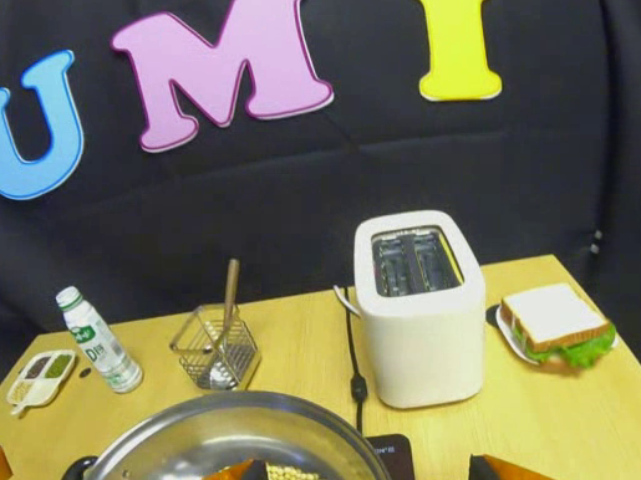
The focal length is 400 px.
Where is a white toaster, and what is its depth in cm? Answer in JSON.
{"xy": [421, 309], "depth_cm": 36.3}
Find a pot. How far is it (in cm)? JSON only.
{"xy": [212, 433], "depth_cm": 32.5}
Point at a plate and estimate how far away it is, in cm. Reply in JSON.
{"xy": [513, 345], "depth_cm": 48.9}
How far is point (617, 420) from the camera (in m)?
0.360
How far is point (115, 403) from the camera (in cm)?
53.2
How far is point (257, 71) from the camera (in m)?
0.600
